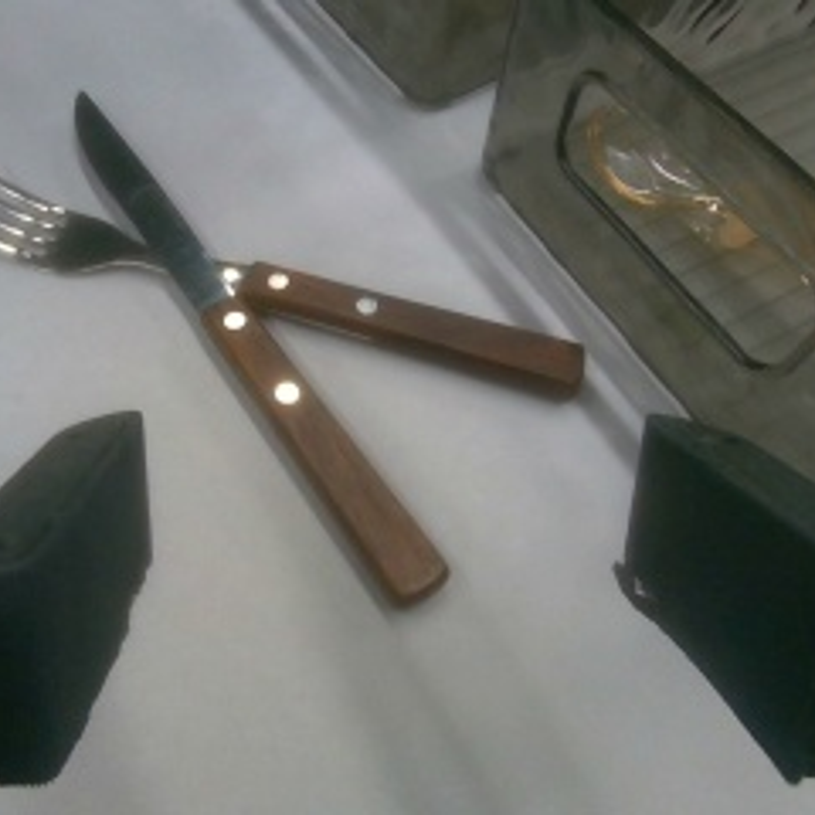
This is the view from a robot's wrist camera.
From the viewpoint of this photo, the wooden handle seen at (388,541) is 17 cm away.
